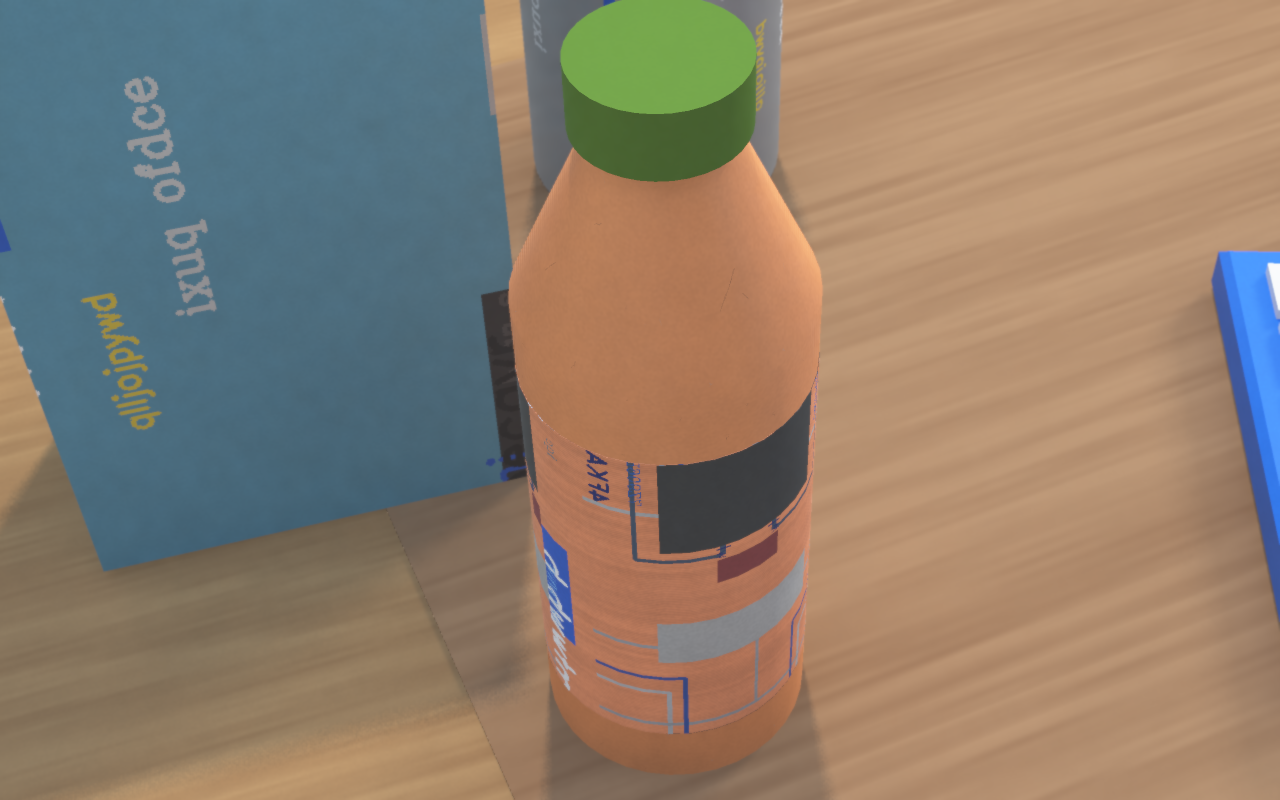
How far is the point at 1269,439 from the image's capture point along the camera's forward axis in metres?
0.432

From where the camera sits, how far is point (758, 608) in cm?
36.1

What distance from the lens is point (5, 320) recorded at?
492mm

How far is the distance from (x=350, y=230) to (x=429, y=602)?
90 mm

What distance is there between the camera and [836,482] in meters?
0.445

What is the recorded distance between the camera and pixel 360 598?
427 millimetres

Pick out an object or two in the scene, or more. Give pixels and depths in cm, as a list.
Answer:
- bottle [668, 397]: 31.2 cm

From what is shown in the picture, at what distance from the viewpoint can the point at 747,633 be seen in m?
0.364

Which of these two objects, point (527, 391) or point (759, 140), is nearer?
point (527, 391)

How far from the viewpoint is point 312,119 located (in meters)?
0.361

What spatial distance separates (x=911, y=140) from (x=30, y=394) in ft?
0.791

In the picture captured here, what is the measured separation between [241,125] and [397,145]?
0.099 ft

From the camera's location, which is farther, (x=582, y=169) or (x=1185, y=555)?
(x=1185, y=555)

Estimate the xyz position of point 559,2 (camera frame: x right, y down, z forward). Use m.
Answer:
(-0.019, -0.094, 0.457)

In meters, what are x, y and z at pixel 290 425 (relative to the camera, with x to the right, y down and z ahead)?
(-0.075, 0.005, 0.416)

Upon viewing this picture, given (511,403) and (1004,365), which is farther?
(1004,365)

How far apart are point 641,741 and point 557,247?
12.0cm

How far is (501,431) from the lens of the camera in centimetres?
43.5
